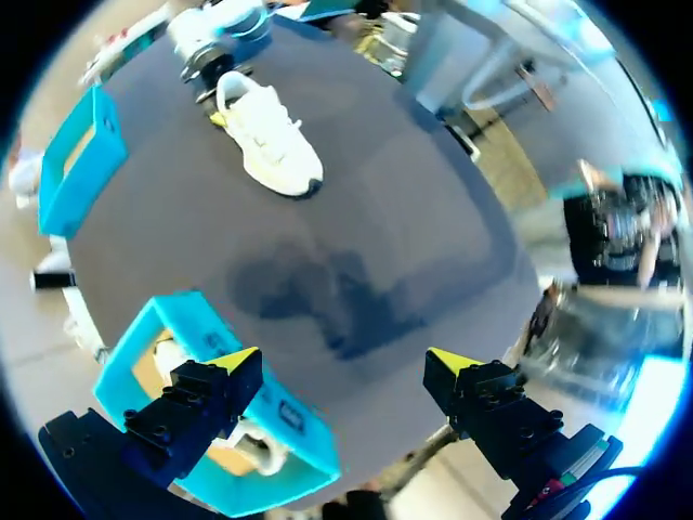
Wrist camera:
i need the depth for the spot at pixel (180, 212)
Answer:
Close to 34.4 cm.
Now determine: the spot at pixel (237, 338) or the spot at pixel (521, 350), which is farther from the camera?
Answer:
I think the spot at pixel (521, 350).
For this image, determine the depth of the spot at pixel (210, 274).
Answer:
Estimated at 35.2 cm.
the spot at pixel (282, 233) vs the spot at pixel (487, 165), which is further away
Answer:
The spot at pixel (487, 165), it's more distant.
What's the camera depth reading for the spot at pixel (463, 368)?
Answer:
Looks like 7.9 cm.
